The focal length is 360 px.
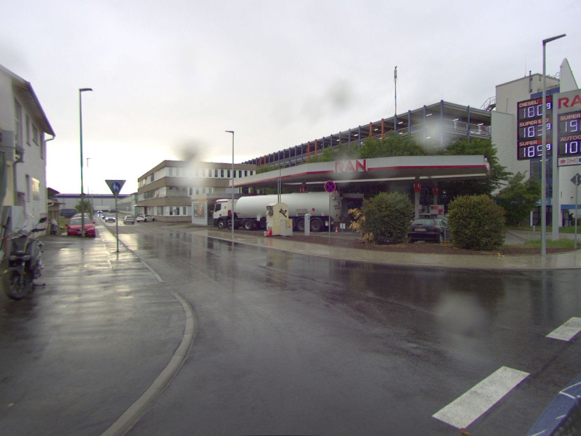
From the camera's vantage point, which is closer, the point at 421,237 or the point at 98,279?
the point at 98,279

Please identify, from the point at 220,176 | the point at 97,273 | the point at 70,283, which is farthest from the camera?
the point at 220,176

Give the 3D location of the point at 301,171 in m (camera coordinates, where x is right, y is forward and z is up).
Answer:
(0.91, 30.45, 3.81)

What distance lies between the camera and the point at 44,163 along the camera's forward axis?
80.8ft

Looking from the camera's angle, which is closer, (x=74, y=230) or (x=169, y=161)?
(x=74, y=230)

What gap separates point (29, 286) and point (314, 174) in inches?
1007

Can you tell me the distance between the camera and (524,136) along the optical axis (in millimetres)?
19840

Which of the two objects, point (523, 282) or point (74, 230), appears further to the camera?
point (74, 230)

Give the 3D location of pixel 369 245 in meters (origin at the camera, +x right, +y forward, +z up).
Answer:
(3.68, 16.99, -1.21)

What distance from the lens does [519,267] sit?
38.1 feet

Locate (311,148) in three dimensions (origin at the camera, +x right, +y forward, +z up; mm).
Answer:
(4454, 78290, 14457)

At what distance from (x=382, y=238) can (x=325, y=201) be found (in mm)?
12836

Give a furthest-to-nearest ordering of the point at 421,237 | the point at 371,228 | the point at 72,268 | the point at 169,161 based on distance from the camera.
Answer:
the point at 169,161, the point at 421,237, the point at 371,228, the point at 72,268

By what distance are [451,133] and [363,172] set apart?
86.2ft

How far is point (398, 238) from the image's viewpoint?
57.1 feet

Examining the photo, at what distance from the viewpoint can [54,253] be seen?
13685 millimetres

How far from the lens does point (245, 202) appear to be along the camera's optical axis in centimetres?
3473

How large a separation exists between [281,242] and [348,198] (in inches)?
1147

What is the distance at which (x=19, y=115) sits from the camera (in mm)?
16440

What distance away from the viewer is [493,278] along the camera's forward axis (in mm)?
14692

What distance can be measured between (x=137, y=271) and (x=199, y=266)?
6.97ft

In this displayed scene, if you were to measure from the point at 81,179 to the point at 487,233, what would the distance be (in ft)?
79.3

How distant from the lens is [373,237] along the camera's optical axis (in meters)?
17.3
